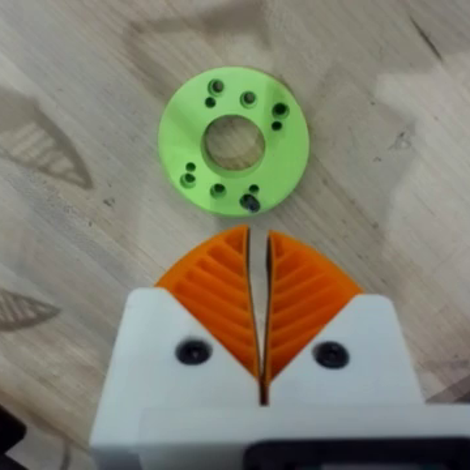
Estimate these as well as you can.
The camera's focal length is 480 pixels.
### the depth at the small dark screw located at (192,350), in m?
0.141

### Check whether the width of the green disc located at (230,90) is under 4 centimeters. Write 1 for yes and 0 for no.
0

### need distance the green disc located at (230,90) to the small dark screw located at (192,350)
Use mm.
169

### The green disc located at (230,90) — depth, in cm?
26.6

